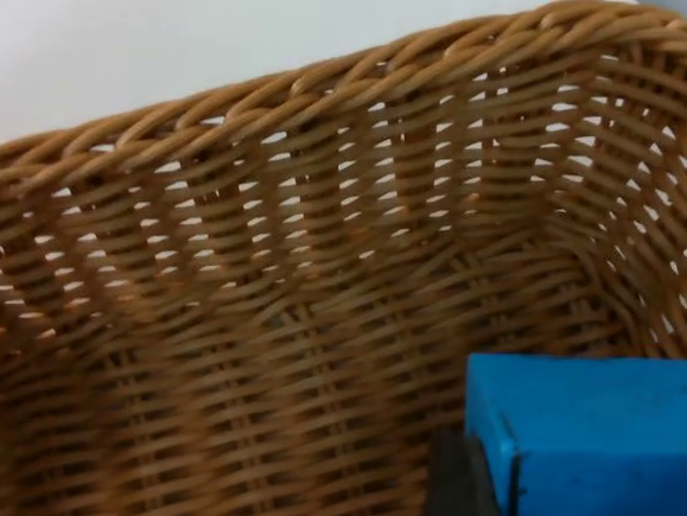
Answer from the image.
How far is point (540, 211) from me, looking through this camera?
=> 0.201 m
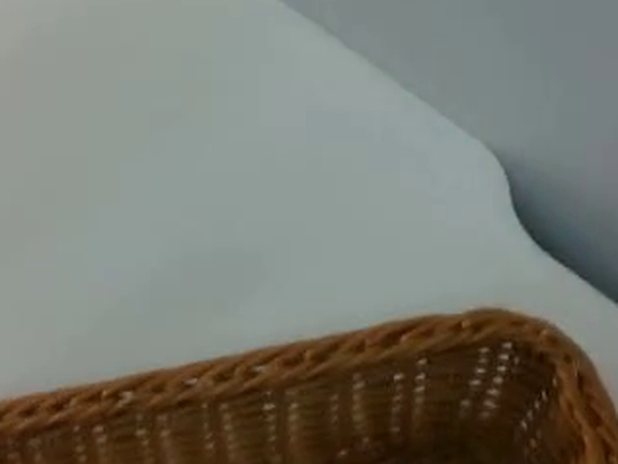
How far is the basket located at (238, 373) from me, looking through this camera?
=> 0.428 m
